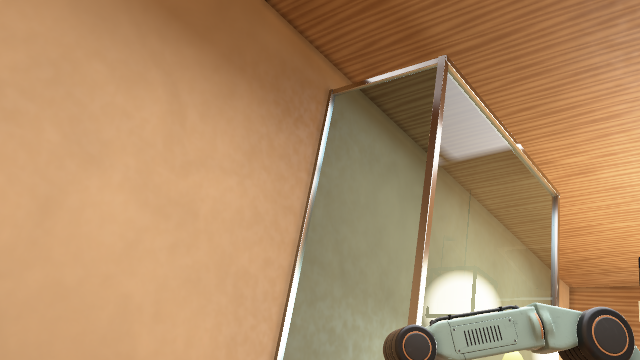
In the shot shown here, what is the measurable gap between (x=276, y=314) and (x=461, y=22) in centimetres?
151.4

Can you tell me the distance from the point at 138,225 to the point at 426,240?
41.55 inches

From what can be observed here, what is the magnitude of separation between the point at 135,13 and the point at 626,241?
383.7 centimetres

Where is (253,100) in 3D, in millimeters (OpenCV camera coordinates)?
(-290, -347, 2577)

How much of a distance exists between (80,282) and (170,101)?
0.745 m

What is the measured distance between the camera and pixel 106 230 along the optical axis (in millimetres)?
1948

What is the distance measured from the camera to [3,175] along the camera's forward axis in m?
1.720

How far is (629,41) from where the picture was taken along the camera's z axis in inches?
100.48

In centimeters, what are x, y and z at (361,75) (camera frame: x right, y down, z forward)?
(21.9, -55.2, 311.9)

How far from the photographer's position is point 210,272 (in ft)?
7.410

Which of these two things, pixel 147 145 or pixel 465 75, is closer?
pixel 147 145

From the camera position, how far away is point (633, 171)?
3490mm

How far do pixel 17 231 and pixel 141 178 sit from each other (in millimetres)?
463

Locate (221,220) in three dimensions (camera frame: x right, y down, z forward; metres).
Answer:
(-0.390, 0.160, 2.338)

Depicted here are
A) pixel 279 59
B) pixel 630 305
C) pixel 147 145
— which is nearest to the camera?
pixel 147 145

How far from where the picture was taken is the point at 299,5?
2.721m

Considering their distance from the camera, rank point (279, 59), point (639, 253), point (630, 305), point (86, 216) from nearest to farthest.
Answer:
1. point (86, 216)
2. point (279, 59)
3. point (639, 253)
4. point (630, 305)

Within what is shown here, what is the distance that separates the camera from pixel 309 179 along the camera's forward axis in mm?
2796

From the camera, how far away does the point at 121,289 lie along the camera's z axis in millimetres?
1959

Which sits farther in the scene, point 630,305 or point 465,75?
point 630,305

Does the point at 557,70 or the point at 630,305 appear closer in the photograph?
the point at 557,70

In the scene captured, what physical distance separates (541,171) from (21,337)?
2744 millimetres

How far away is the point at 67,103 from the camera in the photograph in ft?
6.251
